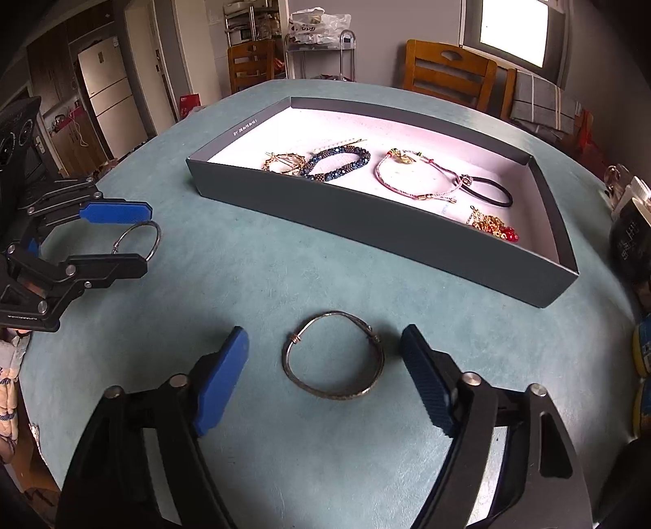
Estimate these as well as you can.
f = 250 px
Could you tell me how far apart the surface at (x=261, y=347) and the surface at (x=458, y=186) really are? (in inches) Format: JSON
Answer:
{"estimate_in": 7.7}
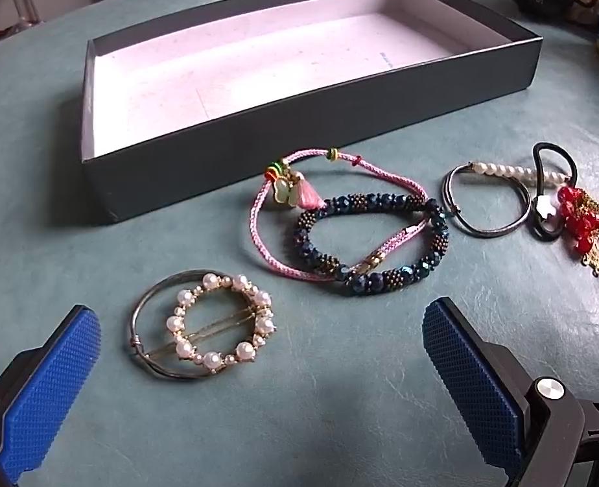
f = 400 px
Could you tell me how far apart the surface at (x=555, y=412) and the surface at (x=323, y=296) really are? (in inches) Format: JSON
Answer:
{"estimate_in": 4.1}
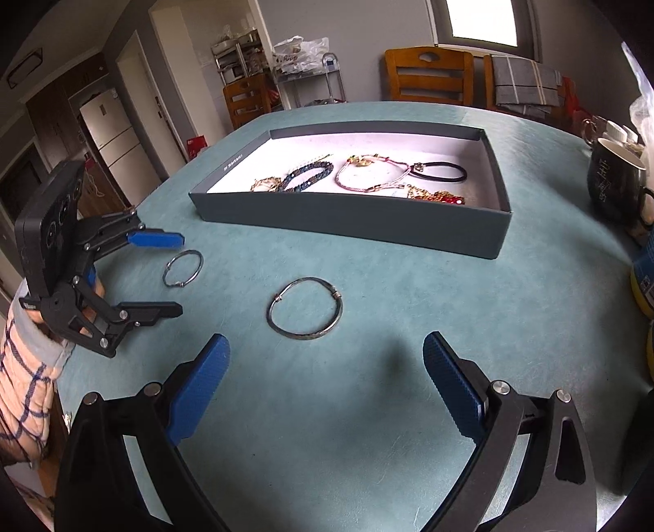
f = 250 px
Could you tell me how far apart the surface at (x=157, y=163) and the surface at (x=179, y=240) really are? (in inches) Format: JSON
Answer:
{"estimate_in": 136.1}
